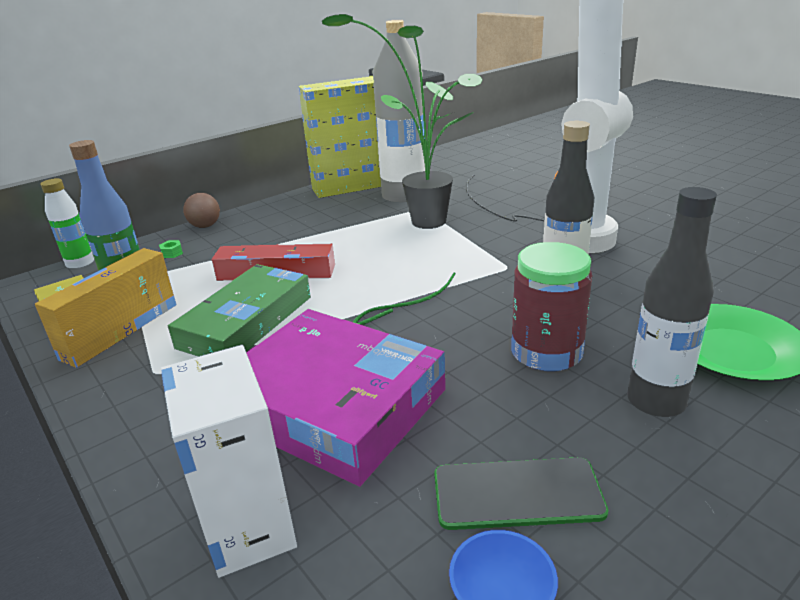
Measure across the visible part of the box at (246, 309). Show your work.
Real size ≈ 18.7 cm
Edges: (185, 352), (300, 274)
Size in pixels = √((300 − 185)² + (352 − 274)²) = 139 px
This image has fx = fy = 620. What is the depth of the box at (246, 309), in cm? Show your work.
Distance from the camera = focal length × real size / size in pixels = 620 × 18.7 / 139 = 83.4 cm
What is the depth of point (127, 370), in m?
0.757
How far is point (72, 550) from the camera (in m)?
1.657
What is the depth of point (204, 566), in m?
0.513
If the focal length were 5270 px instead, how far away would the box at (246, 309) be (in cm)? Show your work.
Distance from the camera = focal length × real size / size in pixels = 5270 × 18.7 / 139 = 709.0 cm
